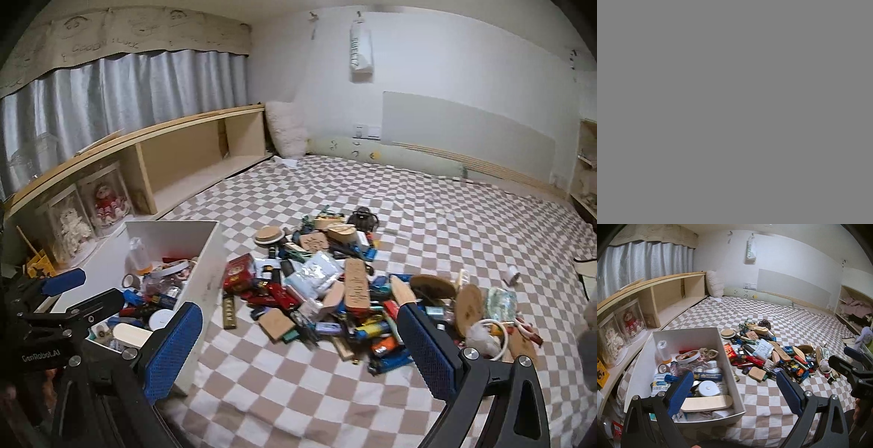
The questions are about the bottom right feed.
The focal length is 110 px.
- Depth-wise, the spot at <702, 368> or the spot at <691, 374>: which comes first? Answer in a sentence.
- Looking at the spot at <702, 368> and the spot at <691, 374>, what sits nearer the lens is the spot at <691, 374>.
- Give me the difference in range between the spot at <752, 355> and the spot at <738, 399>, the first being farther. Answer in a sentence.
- Along the depth axis, the spot at <752, 355> lies beyond the spot at <738, 399> by 9.1 inches.
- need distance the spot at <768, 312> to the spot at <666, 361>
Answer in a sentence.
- The straight-line distance between the spot at <768, 312> and the spot at <666, 361> is 34.0 inches.
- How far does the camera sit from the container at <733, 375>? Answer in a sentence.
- The container at <733, 375> appears at a camera distance of 8.9 inches.
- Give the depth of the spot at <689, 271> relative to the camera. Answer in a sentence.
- The spot at <689, 271> lies at roughly 42.2 inches from the camera.
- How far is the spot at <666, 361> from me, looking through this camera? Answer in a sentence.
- The camera depth at the spot at <666, 361> is 13.5 inches.
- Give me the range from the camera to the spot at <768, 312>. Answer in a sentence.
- The spot at <768, 312> lies at roughly 35.2 inches from the camera.
